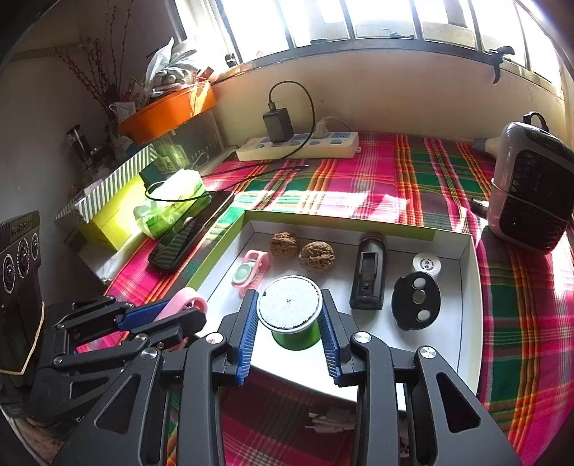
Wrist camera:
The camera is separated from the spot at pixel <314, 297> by 10 centimeters.
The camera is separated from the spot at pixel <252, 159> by 44 centimeters.
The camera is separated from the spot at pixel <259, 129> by 52 centimeters.
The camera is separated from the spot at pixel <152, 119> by 35 centimeters.
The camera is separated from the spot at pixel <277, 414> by 12 centimeters.
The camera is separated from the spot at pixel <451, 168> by 27 centimeters.
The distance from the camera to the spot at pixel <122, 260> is 32 centimeters.
